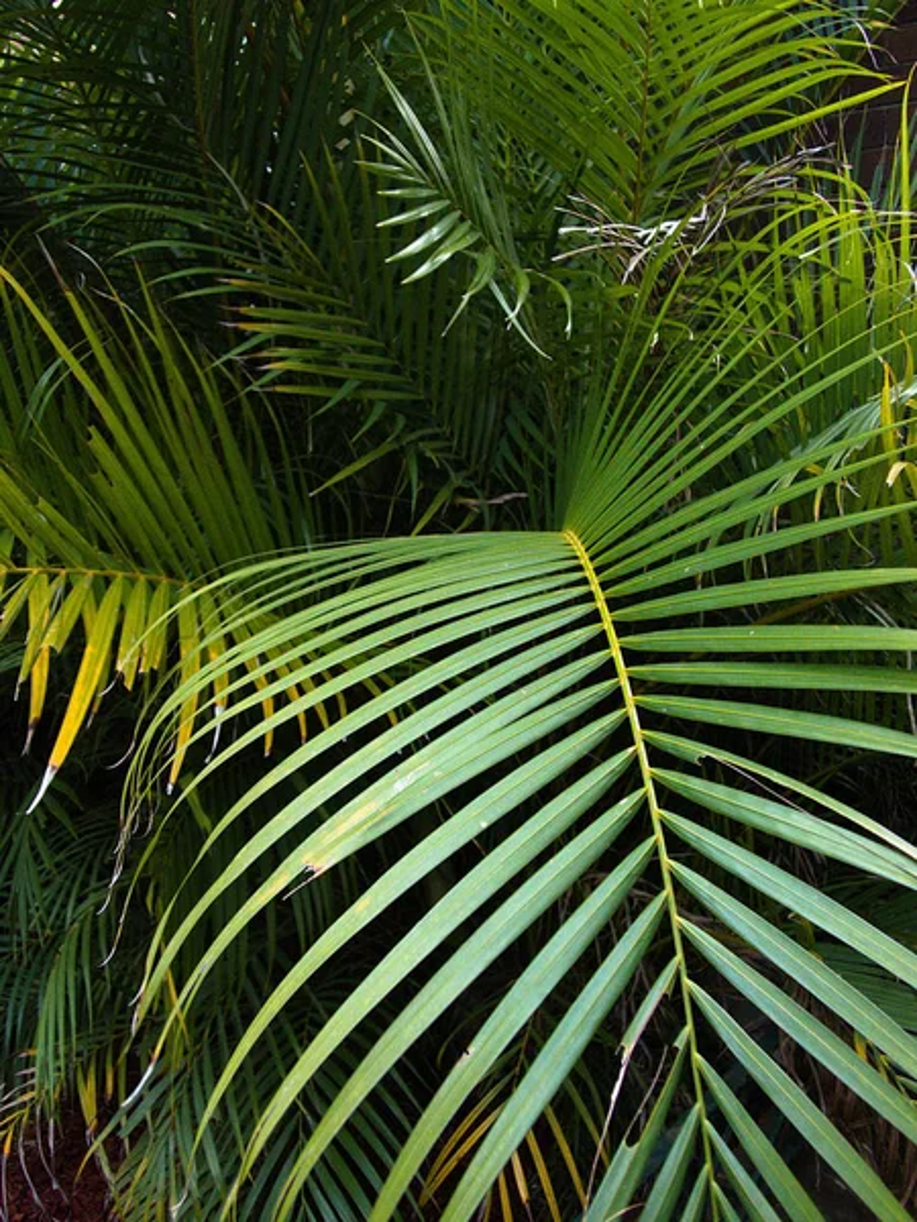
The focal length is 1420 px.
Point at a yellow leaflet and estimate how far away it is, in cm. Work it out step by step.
Location: (186, 677)
Endpoints: (170, 791), (190, 599)
Apparent size = √((190 - 170)² + (791 - 599)²) = 193 px
Real size ≈ 21.7 cm
Distance from the camera = focal length · real size / apparent size = 1420 · 21.7 / 193 = 159.7 cm
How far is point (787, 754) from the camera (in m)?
1.976
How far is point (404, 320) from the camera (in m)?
1.926
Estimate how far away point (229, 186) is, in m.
2.020
